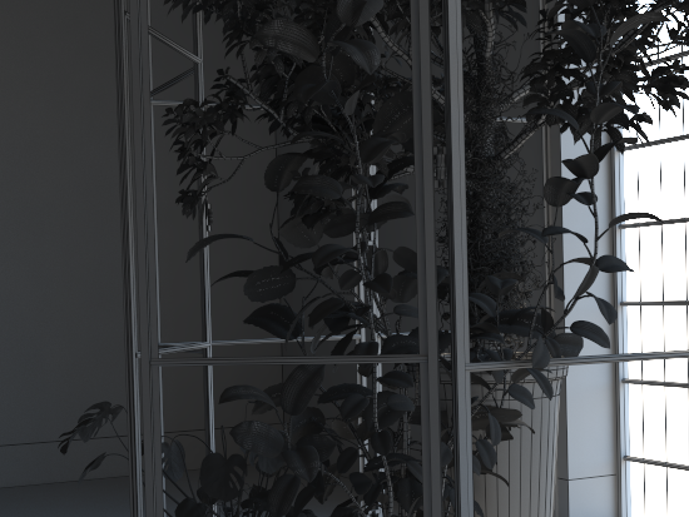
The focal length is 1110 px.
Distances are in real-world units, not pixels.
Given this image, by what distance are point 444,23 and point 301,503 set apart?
145 cm

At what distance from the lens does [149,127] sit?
309 cm

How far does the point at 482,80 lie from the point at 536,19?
93.8 inches

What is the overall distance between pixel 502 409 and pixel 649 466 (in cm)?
308

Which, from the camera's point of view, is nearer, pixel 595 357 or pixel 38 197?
pixel 595 357

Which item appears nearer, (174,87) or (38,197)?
(38,197)

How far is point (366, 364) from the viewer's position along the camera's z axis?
3.04 m

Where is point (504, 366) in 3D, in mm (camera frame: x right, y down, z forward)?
(423, 288, 2988)

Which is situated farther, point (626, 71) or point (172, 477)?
point (172, 477)

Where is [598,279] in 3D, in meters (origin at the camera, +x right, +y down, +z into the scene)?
(1.38, 0.12, 6.20)

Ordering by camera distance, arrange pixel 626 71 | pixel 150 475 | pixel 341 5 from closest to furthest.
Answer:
pixel 341 5 < pixel 150 475 < pixel 626 71

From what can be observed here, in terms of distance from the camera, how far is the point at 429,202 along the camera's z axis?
9.57 feet

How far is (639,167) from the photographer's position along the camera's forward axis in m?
6.12

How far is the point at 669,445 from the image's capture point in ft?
19.4

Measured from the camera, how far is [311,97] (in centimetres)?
275

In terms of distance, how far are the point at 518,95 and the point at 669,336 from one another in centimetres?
230

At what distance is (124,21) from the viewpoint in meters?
3.56

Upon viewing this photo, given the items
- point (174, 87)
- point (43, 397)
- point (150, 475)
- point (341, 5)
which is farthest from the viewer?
point (174, 87)

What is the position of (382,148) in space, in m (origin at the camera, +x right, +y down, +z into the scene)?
(0.10, -0.29, 3.00)

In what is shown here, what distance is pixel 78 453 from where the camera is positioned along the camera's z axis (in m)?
8.27

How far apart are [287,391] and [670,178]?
3514 millimetres

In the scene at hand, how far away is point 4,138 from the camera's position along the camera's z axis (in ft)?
26.6

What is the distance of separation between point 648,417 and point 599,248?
95 centimetres
